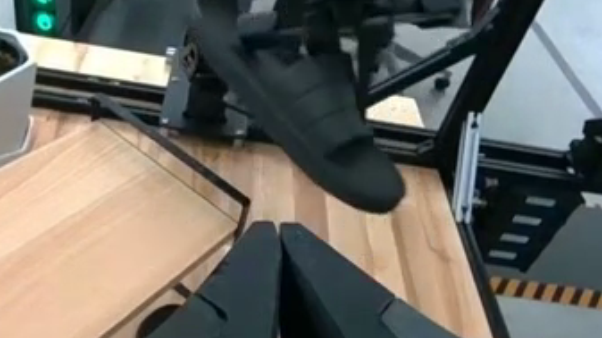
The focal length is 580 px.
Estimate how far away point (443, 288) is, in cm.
71.5
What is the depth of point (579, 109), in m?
2.88
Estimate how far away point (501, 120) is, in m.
2.67
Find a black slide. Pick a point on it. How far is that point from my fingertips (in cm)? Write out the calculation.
Where the fingertips would meet: pixel (287, 253), depth ≈ 11.0 cm
Black slide: pixel (295, 93), depth ≈ 48.8 cm
Forward = object depth - fingertip depth = 48.8 - 11.0 = 37.8 cm
Right of the fingertips ≈ 4.2 cm
Down from the fingertips ≈ -6.8 cm
Distance = √(forward² + right² + down²) = √(37.8² + 4.2² + (-6.8)²) = 38.6 cm
